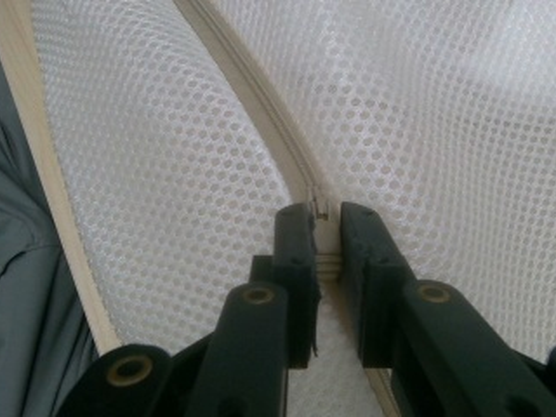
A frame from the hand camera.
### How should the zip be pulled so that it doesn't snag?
Slowly, along its track, keeping fabric clear.

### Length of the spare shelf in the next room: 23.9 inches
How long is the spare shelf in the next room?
The spare shelf is 23.9 inches long.

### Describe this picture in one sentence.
A dark two-fingered gripper is at the zip of a white mesh fabric item with beige edging, with some dark grey-green cloth at the left.

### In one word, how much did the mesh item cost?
Unknown

### At what distance from the camera does the zip at pixel column 261, row 96 appear? In centimeters, please. A rough figure will do.
13 cm

### is the camera less than 7 cm away from the point at column 355, row 202
Answer yes or no.
no

### Between the point at column 492, row 398 and the point at column 469, row 46, how much farther out is the latter? In centimeters, please. A rough figure will do.
11 cm

